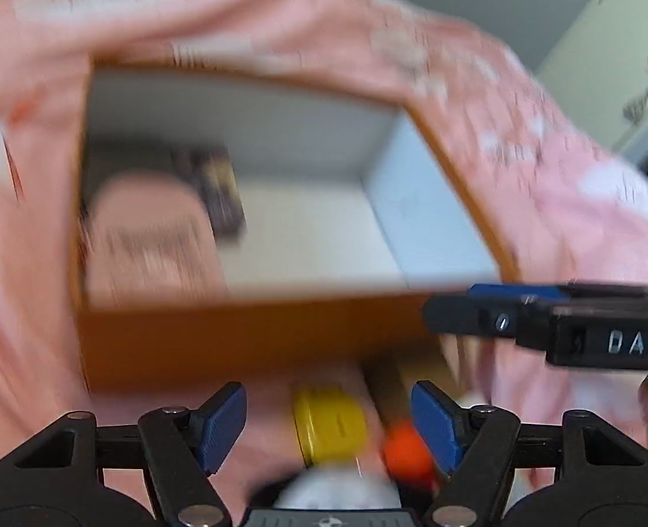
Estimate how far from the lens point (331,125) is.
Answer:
Estimated at 399 mm.
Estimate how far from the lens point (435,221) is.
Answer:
Estimated at 385 mm.
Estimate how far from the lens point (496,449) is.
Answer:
Estimated at 79 mm.
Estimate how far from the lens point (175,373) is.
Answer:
Estimated at 235 mm.
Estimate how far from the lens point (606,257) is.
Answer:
Estimated at 405 mm.
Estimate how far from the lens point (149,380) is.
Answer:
Estimated at 232 mm.
